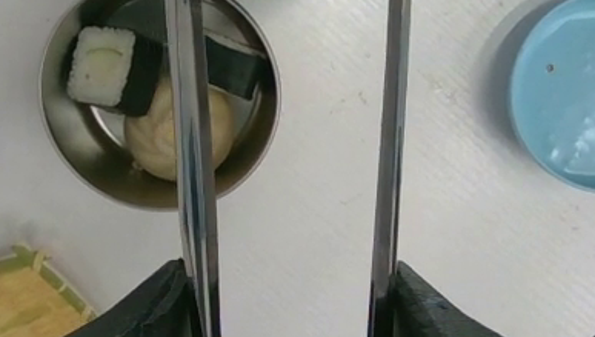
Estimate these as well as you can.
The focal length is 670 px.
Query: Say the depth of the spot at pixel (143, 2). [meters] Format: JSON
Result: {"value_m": 0.360}
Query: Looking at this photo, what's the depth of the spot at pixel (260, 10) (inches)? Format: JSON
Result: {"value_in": 14.7}
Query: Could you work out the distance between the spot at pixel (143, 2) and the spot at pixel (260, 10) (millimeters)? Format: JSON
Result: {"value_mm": 63}
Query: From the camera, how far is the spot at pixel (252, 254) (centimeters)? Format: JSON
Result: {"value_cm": 41.1}
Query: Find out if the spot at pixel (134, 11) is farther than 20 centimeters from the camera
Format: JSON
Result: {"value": true}
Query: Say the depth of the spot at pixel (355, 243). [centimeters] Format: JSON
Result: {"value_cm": 41.3}
